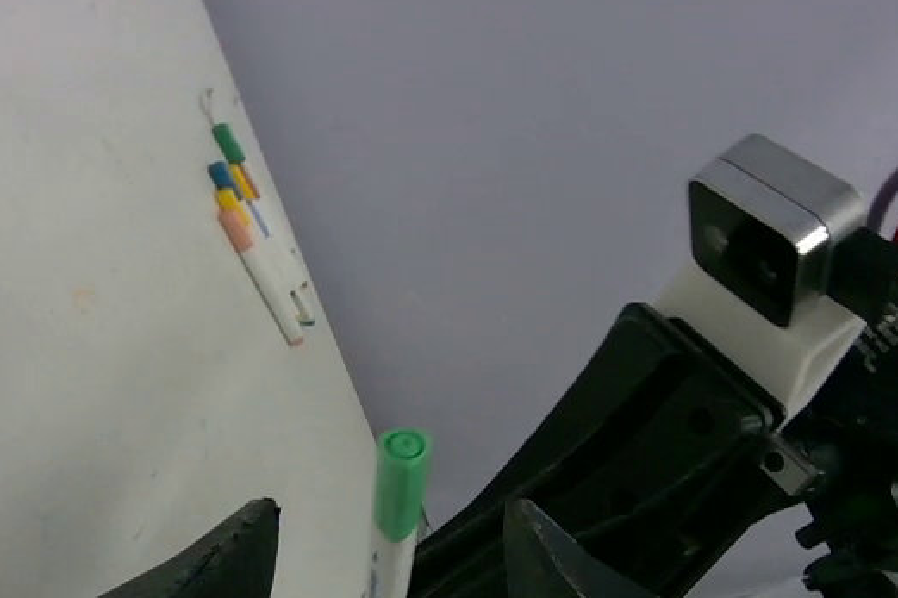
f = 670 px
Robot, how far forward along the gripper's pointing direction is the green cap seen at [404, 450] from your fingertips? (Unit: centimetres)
1.9 centimeters
